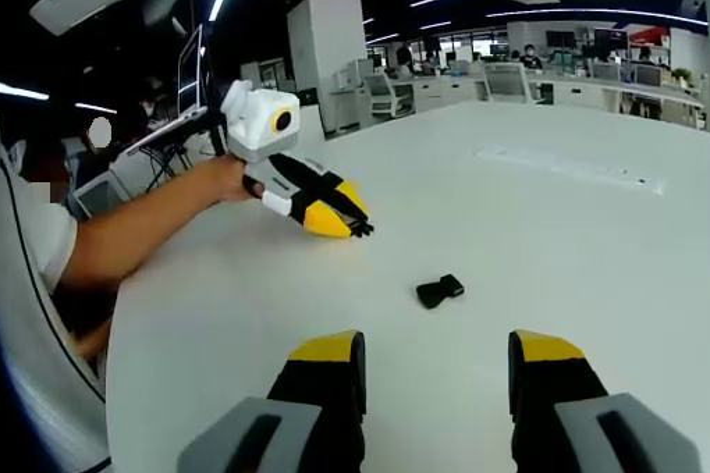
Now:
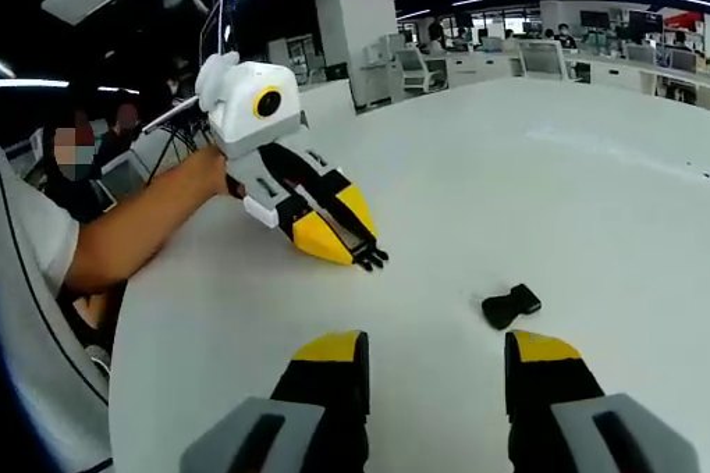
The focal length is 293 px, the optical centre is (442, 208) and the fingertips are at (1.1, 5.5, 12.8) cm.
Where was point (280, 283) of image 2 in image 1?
[272, 281]
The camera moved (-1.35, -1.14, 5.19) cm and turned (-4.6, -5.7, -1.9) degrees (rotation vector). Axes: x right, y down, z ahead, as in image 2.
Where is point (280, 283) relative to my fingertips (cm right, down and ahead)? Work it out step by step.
In image 1: (272, 281)
Lens distortion: too large to triangulate
Estimated depth ≈ 20.1 cm
Right of the camera ≈ -12.8 cm
Down from the camera ≈ 5.9 cm
From the fingertips = (right, down, depth) - fingertips = (-12.8, 5.9, 20.1) - (1.1, 5.5, 12.8) = (-13.9, 0.4, 7.3) cm
Between the fingers? no
